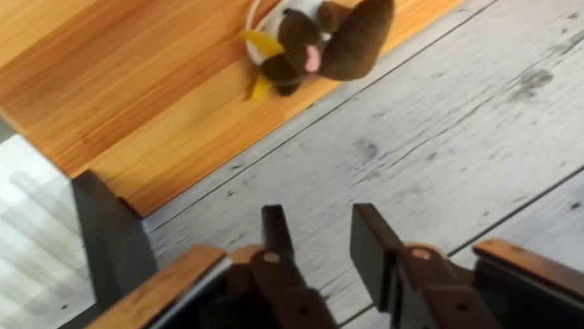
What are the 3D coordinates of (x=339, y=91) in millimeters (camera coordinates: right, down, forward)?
(25, -40, 264)

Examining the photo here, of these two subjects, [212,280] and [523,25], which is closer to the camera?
[212,280]

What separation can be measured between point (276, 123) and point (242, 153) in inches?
0.99

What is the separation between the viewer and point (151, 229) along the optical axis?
0.821ft

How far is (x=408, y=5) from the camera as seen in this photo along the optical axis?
25.8 centimetres

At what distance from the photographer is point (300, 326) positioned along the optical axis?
3.55 inches

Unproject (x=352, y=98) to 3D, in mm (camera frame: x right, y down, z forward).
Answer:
(32, -35, 258)

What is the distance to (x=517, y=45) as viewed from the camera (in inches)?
9.67

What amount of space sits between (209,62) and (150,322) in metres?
0.15

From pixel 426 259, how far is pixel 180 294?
2.54 inches

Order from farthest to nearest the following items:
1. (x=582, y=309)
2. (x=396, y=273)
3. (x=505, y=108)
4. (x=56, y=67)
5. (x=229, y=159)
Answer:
1. (x=229, y=159)
2. (x=505, y=108)
3. (x=56, y=67)
4. (x=396, y=273)
5. (x=582, y=309)

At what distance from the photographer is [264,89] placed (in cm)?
24.6

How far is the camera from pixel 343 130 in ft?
0.81

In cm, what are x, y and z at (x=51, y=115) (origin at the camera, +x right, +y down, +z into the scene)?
(-11.0, -2.2, 20.7)

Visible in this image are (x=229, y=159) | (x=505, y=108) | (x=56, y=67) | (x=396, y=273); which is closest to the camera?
(x=396, y=273)

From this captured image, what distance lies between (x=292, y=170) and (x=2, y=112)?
5.44 inches

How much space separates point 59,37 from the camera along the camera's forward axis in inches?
7.55

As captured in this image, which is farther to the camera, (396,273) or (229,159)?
(229,159)

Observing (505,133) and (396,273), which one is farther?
(505,133)

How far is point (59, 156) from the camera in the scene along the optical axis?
0.717 ft

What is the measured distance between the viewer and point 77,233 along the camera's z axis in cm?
24.8

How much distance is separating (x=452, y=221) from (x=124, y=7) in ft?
0.54

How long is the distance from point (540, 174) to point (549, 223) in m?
0.02
